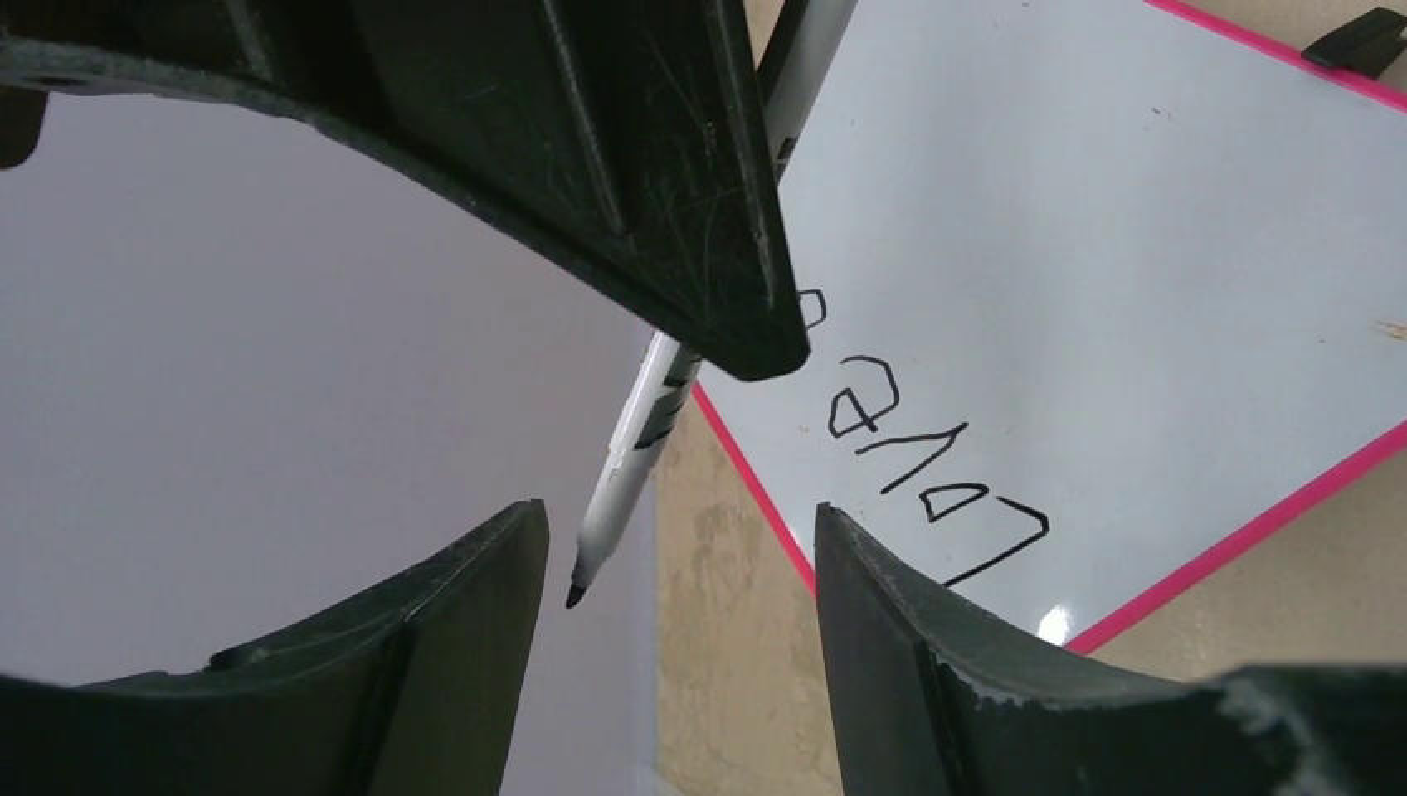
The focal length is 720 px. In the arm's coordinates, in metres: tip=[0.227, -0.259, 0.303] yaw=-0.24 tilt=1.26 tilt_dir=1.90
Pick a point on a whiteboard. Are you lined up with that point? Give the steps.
Whiteboard: pixel (1097, 198)
Where the gripper would land if lowered straight down: (676, 521)
Error right in the picture ≈ -0.027 m, after correcting for the viewing angle (in raw pixels, the point is right of the landing spot)
Error up in the picture ≈ 0.123 m
Picture right, in the arm's axes = (cos(yaw), sin(yaw)) = (cos(-0.24), sin(-0.24)) = (0.971, -0.238)
Picture up, in the arm's axes = (-sin(yaw), cos(yaw)) = (0.238, 0.971)
Move = error right × picture right + error up × picture up = -0.027 × (0.971, -0.238) + 0.123 × (0.238, 0.971) = (0.003, 0.126) m
Target = tip + move = (0.227, -0.259) + (0.003, 0.126) = (0.230, -0.133) m
Length of the move = √(0.003² + 0.126²) = 0.126 m
Lined up (within 0.02 m)? 0.126 ≥ 0.02, so no
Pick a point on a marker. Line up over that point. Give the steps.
Marker: pixel (657, 398)
Where the gripper would land if lowered straight down: (676, 521)
Error right in the picture ≈ 0.021 m, after correcting for the viewing angle (in raw pixels, the point is left of the landing spot)
Error up in the picture ≈ 0.024 m
Picture right, in the arm's axes = (cos(yaw), sin(yaw)) = (cos(-0.24), sin(-0.24)) = (0.971, -0.238)
Picture up, in the arm's axes = (-sin(yaw), cos(yaw)) = (0.238, 0.971)
Move = error right × picture right + error up × picture up = 0.021 × (0.971, -0.238) + 0.024 × (0.238, 0.971) = (0.026, 0.018) m
Target = tip + move = (0.227, -0.259) + (0.026, 0.018) = (0.253, -0.241) m
Length of the move = √(0.026² + 0.018²) = 0.032 m
Lined up to begin with (within 0.02 m)? 0.032 ≥ 0.02, so no
